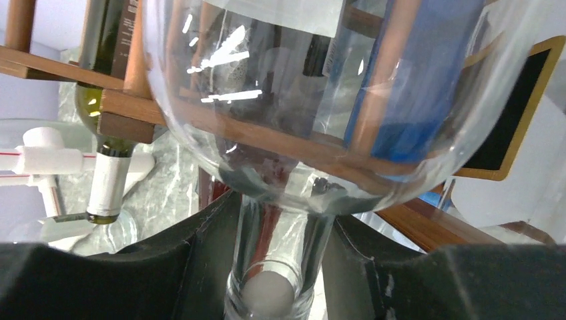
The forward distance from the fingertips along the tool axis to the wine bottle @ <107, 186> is 6.9 cm.
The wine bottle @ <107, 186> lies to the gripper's left.
